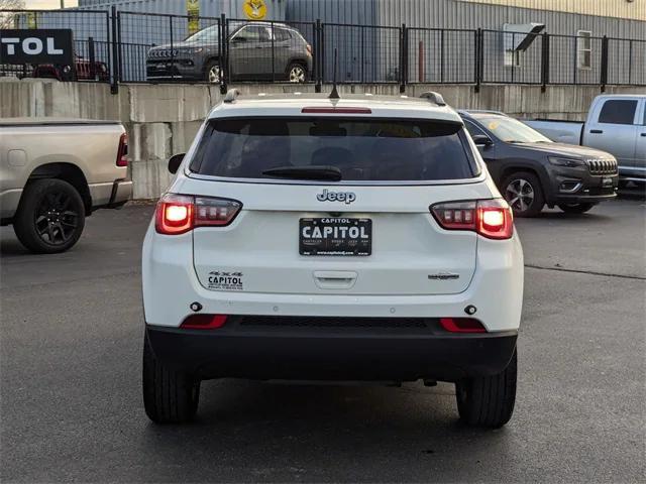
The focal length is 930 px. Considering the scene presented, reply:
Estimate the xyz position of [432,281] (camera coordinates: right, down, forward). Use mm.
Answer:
(485, 177, 4141)

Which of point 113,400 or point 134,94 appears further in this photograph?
point 134,94

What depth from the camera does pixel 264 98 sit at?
5012 millimetres

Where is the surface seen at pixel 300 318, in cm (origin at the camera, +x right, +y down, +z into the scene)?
(-10, 33, 410)

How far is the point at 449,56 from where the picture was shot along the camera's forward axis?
76.5 feet

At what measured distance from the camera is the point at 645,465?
4.35 meters

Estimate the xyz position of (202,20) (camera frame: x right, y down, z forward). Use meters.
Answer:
(-2.41, -4.42, 18.64)

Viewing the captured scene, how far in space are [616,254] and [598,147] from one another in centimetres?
767

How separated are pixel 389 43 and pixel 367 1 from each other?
816 cm

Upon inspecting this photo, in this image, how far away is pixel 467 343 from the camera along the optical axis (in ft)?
13.5

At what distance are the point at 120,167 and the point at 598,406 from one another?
7393 mm

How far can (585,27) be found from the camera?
37.5m

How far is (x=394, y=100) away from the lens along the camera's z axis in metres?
4.98

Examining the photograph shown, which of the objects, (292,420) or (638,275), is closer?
(292,420)

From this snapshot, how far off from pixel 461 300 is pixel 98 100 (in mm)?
12577

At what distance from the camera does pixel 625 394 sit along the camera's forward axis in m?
5.47

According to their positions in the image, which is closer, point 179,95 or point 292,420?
point 292,420

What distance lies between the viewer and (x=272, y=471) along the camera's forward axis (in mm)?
4199

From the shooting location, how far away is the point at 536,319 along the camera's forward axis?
7535mm

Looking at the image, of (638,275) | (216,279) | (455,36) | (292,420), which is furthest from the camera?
(455,36)

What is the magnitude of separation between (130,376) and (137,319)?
164 cm

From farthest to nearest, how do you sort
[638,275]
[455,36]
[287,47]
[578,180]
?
1. [455,36]
2. [287,47]
3. [578,180]
4. [638,275]

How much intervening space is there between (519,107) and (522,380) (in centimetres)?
1934
